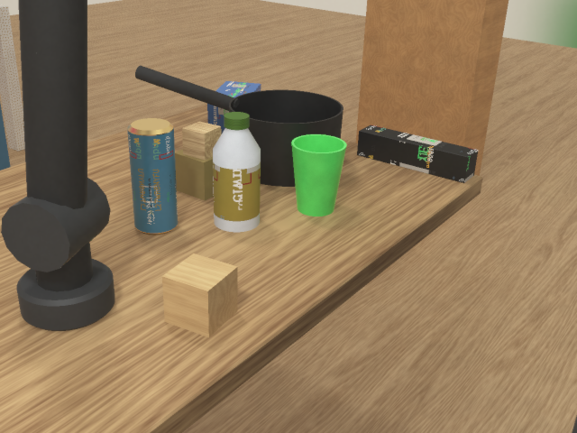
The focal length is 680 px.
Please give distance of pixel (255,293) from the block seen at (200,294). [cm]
10.1 cm.
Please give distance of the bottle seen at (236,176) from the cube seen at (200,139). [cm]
11.6 cm.
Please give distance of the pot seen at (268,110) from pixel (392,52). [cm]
149.4 cm.
